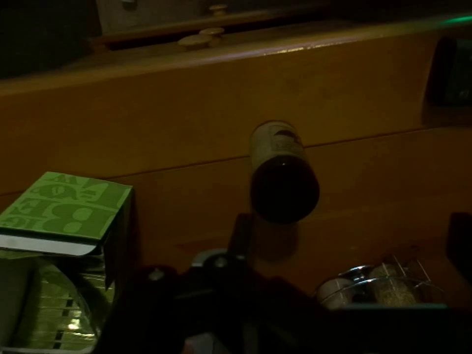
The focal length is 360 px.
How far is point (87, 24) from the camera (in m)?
1.073
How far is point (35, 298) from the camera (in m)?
0.306
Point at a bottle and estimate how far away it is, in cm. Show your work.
Position in the image: (282, 172)
Opposite edges: (251, 172), (313, 172)
Size in the image = 313 − 251 = 62 px
Physical size ≈ 4.1 cm
Distance = focal length × physical size ÷ size in the image = 360 × 4.1 ÷ 62 = 23.8 cm
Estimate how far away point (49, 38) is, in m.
1.076
